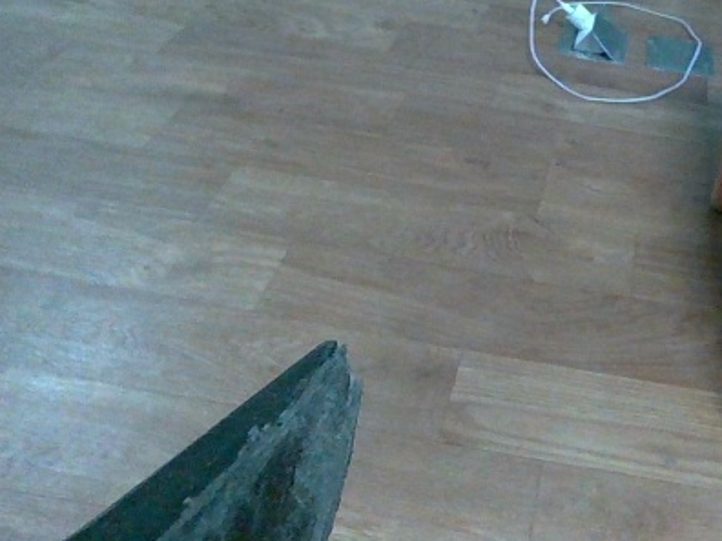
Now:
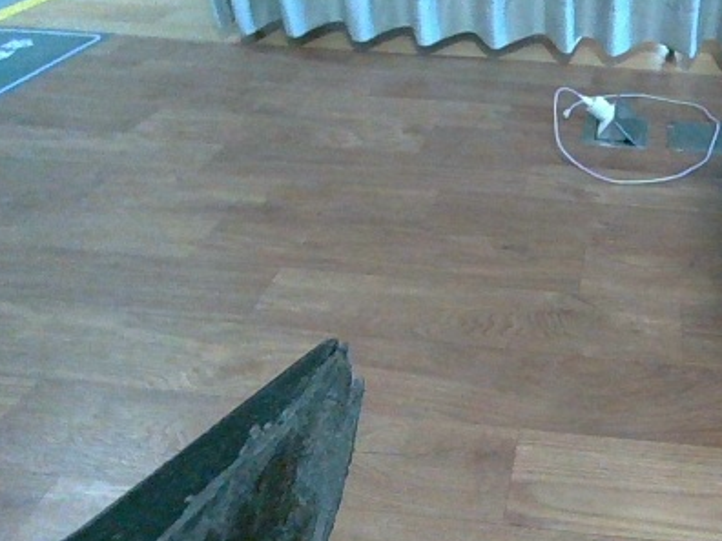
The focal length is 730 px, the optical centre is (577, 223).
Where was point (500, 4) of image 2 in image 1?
out of view
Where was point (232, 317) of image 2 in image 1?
[185, 214]
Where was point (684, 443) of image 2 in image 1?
[621, 375]
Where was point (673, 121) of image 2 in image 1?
[655, 36]
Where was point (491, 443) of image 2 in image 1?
[434, 362]
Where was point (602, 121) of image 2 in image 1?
[581, 30]
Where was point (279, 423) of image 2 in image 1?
on the gripper
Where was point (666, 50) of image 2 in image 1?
out of view
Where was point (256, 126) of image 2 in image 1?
[219, 7]
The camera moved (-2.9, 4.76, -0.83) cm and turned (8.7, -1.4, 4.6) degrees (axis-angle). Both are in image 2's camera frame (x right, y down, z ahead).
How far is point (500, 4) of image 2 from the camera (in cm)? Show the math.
In image 1: out of view, so can't triangulate
Depth: about 160.9 cm
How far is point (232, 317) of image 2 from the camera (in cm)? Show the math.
In image 1: (185, 214)
Lens distortion: small
Without the rotation = (185, 214) rotated by (-8.7, 1.4, -4.6) degrees = (208, 356)
Shift in y = 356 - 317 = 39 px
Pixels from centre = 356 - 223 = 133 px
Depth = (focal length * move down - pixels from centre * move ahead) / shift = (730 * 4.76 - 133 * (-0.83)) / 39 = (3474.8 - (-110.39)) / 39 = 3585.19 / 39 = 91.9 cm
